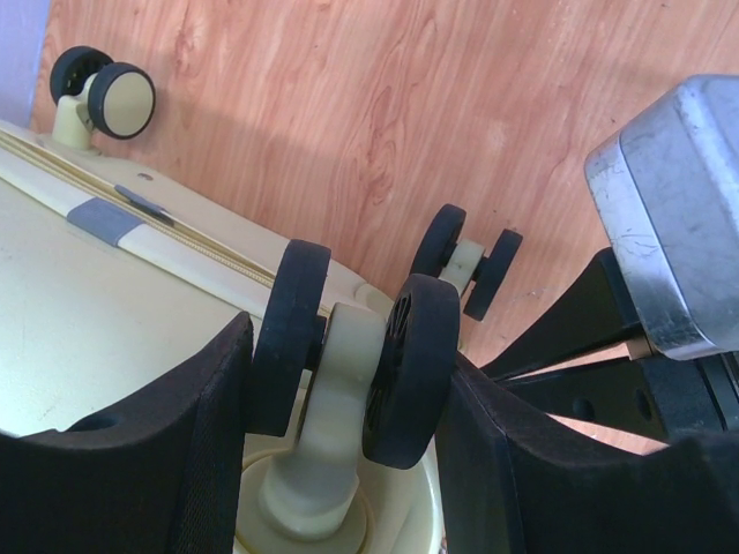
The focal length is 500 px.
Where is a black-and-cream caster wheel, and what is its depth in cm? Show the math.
Pixel: (412, 380)
Edges: (389, 466), (438, 280)
Apparent size = √((438 − 389)² + (466 − 280)²) = 192 px
Real size ≈ 4.8 cm
Depth = focal length × real size / apparent size = 500 × 4.8 / 192 = 12.5 cm
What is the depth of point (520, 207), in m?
0.332
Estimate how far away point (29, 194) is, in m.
0.253
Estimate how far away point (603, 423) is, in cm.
15.3
